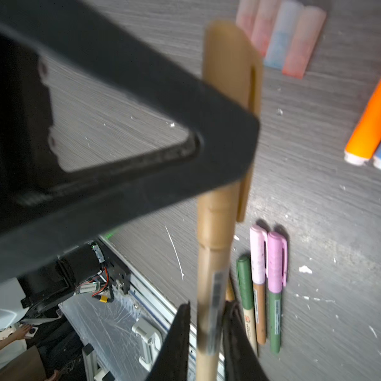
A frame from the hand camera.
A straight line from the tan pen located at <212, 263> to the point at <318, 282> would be 6.3 inches long.
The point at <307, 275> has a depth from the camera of 7.4 inches.
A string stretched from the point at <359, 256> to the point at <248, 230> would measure 3.7 inches.
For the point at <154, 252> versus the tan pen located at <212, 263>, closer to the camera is the tan pen located at <212, 263>.
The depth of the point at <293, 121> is 6.3 inches.
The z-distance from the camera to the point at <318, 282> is 7.1 inches.
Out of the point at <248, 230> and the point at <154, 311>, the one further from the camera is the point at <154, 311>.
